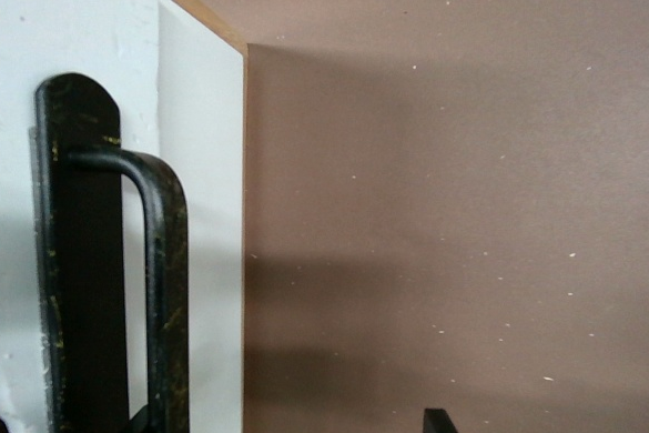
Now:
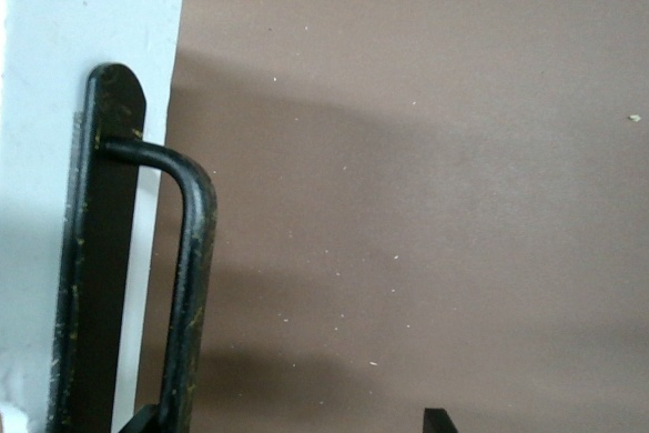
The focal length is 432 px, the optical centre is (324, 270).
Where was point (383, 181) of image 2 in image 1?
[552, 167]
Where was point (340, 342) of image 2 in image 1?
[507, 355]
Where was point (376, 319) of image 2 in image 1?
[551, 328]
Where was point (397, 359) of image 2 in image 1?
[580, 374]
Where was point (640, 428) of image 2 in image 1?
out of view
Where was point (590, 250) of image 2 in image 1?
out of view
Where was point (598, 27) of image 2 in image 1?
out of view
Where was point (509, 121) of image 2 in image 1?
out of view
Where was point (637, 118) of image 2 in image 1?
out of view
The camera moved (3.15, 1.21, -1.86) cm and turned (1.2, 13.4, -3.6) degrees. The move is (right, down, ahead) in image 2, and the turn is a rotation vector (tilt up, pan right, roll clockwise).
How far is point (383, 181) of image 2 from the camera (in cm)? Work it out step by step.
Same point in image 1: (552, 167)
Lens distortion: small
Corrected for the turn = (552, 167) rotated by (-1.2, -13.4, 3.6) degrees = (439, 195)
Disparity in x = 439 - 383 = 56 px
Pixels from centre = 439 - 324 = 115 px
Depth = (focal length * move right - pixels from centre * move ahead) / disparity = (432 * 3.15 - 115 * (-1.86)) / 56 = (1360.8 - (-213.9)) / 56 = 1574.7 / 56 = 28.1 cm
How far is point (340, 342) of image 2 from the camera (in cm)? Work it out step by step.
Same point in image 1: (507, 355)
Lens distortion: small
Corrected for the turn = (507, 355) rotated by (-1.2, -13.4, 3.6) degrees = (392, 366)
Disparity in x = 392 - 340 = 52 px
Pixels from centre = 392 - 324 = 68 px
Depth = (focal length * move right - pixels from centre * move ahead) / disparity = (432 * 3.15 - 68 * (-1.86)) / 52 = (1360.8 - (-126.48)) / 52 = 1487.28 / 52 = 28.6 cm
